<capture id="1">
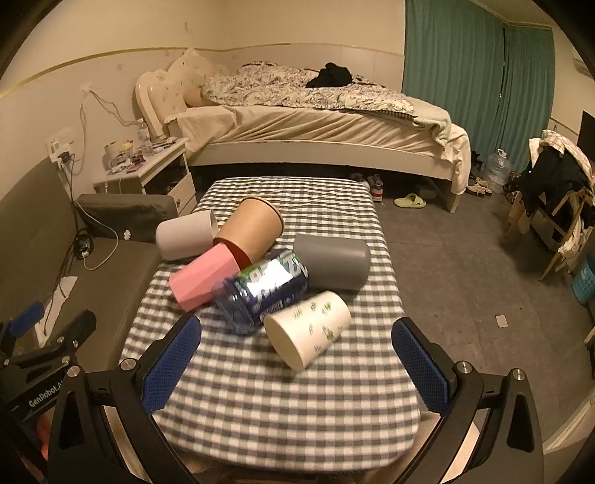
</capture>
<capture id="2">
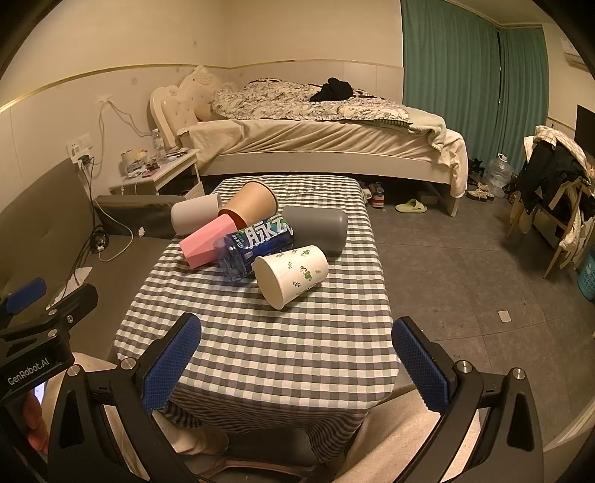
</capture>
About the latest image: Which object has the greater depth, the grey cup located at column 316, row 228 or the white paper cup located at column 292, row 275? the grey cup
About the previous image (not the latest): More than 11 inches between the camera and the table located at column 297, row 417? no
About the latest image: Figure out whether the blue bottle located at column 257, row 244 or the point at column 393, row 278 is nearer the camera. the blue bottle located at column 257, row 244
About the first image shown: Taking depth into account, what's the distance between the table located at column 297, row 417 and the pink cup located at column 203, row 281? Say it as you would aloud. eight inches
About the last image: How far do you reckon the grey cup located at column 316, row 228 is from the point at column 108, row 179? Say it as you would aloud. fifty-one inches
